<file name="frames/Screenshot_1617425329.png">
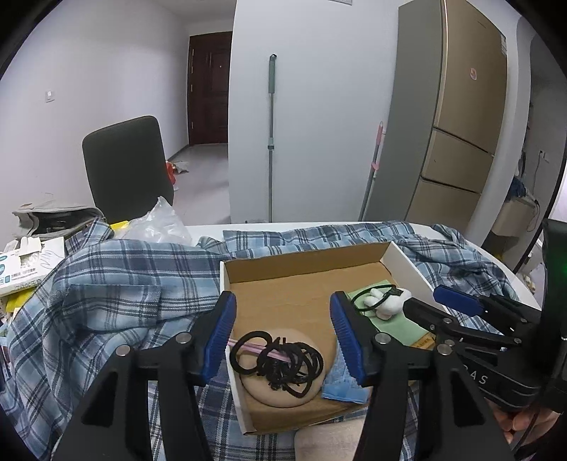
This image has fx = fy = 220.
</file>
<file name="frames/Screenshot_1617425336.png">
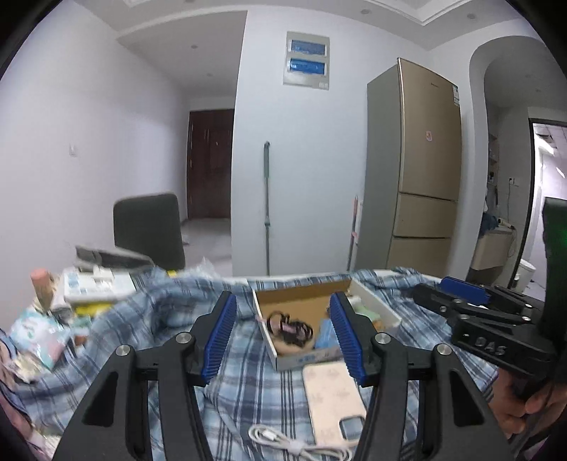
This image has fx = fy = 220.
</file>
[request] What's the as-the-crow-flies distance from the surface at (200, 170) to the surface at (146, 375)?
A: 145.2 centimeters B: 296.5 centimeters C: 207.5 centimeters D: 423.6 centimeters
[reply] D
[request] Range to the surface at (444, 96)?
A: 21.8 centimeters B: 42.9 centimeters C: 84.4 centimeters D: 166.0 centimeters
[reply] C
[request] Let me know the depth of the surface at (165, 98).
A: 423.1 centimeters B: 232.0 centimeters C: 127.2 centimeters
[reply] B
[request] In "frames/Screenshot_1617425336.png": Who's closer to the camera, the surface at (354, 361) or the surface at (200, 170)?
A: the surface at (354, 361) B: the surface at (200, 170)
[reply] A
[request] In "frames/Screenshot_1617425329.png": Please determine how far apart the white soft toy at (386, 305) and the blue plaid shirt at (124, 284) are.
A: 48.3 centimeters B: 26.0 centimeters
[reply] B
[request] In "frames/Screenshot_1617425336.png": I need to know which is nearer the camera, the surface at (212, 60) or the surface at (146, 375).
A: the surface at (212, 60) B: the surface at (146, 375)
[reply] B
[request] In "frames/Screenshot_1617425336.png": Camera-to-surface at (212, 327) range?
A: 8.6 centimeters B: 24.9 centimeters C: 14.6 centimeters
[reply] A
